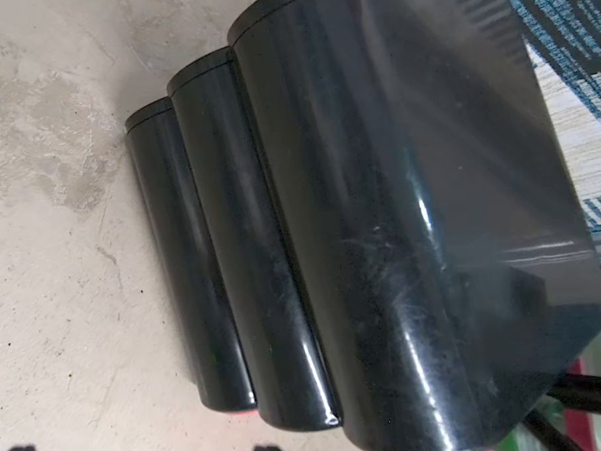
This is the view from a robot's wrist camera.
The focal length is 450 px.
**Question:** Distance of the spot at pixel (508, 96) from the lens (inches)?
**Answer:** Roughly 10.8 inches.

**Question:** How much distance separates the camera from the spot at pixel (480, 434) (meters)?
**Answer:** It's roughly 0.207 meters from the lens.

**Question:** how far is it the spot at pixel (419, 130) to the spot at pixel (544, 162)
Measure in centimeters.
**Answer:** It's about 10.4 centimeters.

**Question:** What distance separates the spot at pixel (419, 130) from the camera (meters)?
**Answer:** 0.215 meters or so.

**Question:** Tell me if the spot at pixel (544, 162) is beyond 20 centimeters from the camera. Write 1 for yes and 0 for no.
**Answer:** 1

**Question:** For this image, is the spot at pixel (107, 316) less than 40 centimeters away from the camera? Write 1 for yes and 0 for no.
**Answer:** 1

